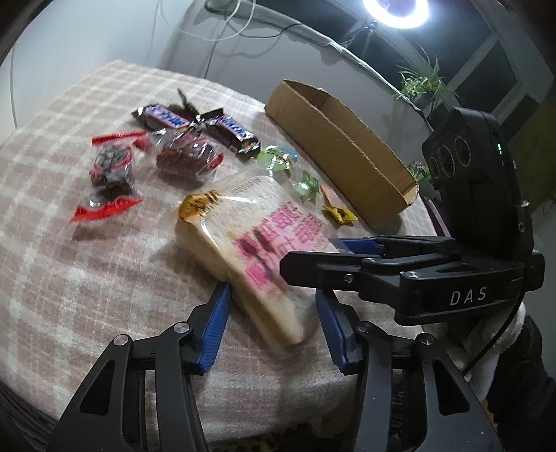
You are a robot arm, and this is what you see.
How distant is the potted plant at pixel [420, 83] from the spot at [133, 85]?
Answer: roughly 868 millimetres
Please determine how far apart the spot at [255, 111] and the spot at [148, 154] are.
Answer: roughly 197 millimetres
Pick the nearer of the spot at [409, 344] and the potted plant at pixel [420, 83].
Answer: the spot at [409, 344]
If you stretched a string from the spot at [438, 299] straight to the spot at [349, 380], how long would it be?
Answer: roughly 120 millimetres
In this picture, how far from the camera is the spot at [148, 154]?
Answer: roughly 159 millimetres
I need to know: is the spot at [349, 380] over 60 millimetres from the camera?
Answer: yes
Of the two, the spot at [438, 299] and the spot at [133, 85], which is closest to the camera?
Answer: the spot at [438, 299]
